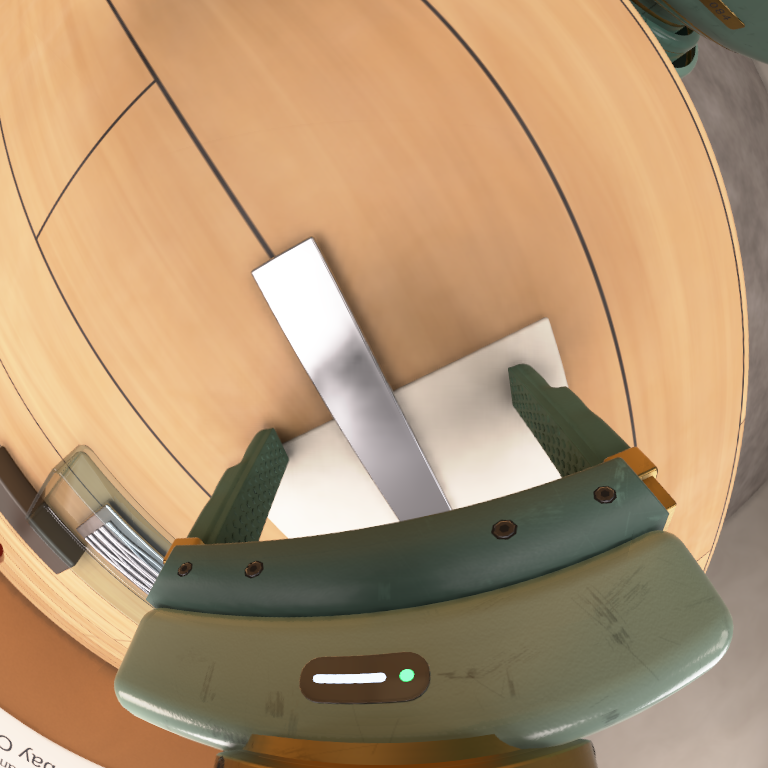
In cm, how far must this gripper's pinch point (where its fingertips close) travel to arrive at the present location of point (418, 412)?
1.2

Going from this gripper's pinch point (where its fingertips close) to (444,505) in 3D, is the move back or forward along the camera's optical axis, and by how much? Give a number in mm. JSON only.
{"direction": "forward", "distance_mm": 19}

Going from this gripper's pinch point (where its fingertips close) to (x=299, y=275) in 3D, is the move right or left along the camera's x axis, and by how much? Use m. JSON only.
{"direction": "left", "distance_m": 0.037}

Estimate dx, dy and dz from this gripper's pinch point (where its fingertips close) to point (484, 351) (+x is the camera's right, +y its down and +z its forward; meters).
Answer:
(0.039, -0.029, -0.012)

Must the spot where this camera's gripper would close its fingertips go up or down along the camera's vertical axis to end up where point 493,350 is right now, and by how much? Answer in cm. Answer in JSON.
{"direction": "up", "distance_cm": 3.0}

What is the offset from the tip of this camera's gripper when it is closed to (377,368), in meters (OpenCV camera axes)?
(-0.006, -0.022, -0.012)

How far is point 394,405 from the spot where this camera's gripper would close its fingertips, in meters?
0.008

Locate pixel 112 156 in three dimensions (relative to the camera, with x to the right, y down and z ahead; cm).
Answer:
(-13.4, -11.2, 10.0)

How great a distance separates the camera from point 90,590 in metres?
0.27

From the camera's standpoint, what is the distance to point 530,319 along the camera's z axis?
0.14 meters

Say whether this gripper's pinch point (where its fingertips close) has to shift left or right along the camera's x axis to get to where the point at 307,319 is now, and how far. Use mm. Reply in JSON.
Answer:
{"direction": "left", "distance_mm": 34}

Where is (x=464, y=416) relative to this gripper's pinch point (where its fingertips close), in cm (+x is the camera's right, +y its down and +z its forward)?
(3.4, 0.0, 0.0)

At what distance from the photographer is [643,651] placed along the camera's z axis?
0.02m

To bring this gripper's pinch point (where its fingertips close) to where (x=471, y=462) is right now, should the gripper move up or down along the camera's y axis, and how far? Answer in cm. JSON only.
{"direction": "down", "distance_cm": 2.4}

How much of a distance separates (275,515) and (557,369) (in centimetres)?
17.0

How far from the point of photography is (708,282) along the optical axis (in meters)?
0.12

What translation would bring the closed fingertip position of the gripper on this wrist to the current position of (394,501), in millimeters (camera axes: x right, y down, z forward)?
(2, 46, 17)

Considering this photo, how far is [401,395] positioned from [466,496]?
0.07 metres

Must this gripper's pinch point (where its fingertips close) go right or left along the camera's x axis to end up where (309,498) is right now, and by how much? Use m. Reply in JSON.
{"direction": "left", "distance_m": 0.044}

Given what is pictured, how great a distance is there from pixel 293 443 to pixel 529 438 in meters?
0.12
